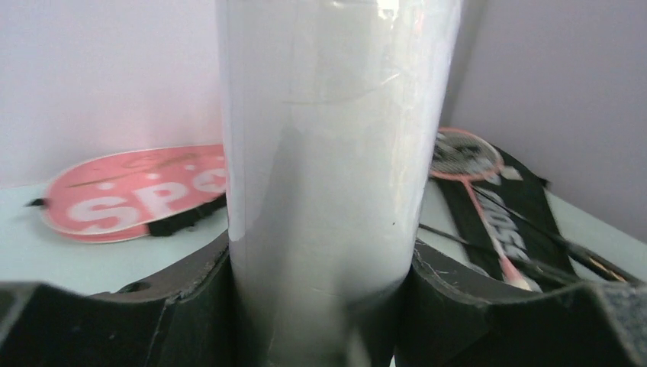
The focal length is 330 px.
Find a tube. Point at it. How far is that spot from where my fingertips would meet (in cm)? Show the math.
Where the fingertips would meet: pixel (320, 223), depth ≈ 14.9 cm
Tube: pixel (336, 65), depth ≈ 6.1 cm
Forward = object depth - fingertip depth = 6.1 - 14.9 = -8.8 cm
Right of the fingertips ≈ 0.4 cm
Down from the fingertips ≈ -4.0 cm
Distance = √(forward² + right² + down²) = √((-8.8)² + 0.4² + (-4.0)²) = 9.7 cm
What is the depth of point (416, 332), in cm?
9.0
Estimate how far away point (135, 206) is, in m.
0.49
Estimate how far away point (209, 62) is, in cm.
62.0
